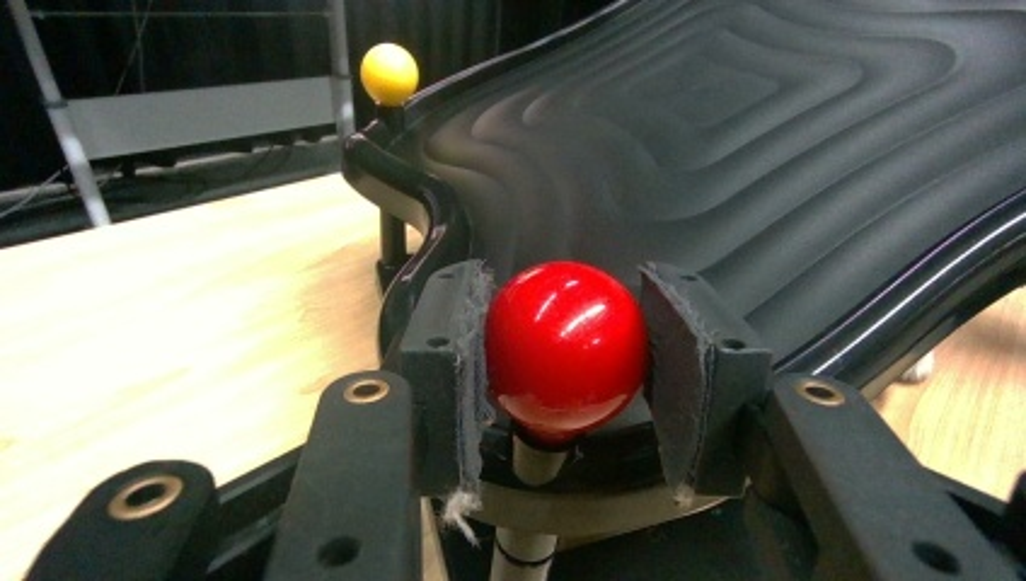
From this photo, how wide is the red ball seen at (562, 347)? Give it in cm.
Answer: 3.1 centimetres
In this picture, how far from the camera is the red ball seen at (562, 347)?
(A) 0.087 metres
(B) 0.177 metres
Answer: A
